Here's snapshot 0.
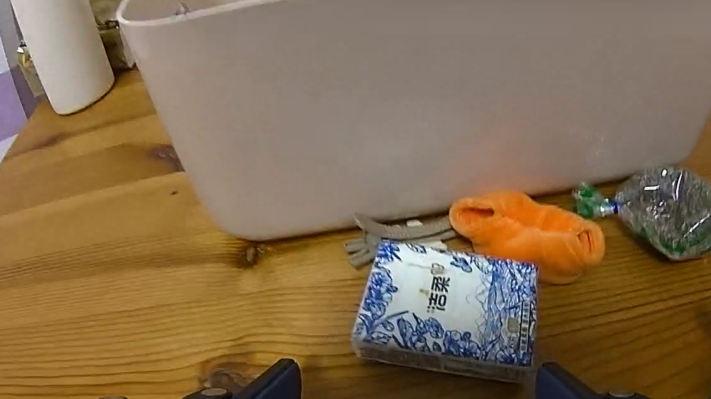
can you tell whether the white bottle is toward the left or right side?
left

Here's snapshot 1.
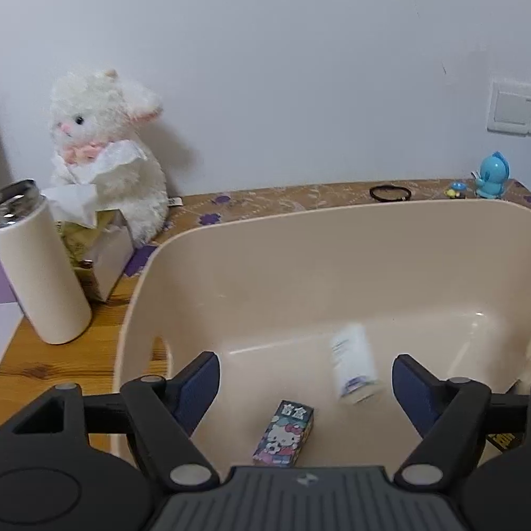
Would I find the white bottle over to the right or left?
right

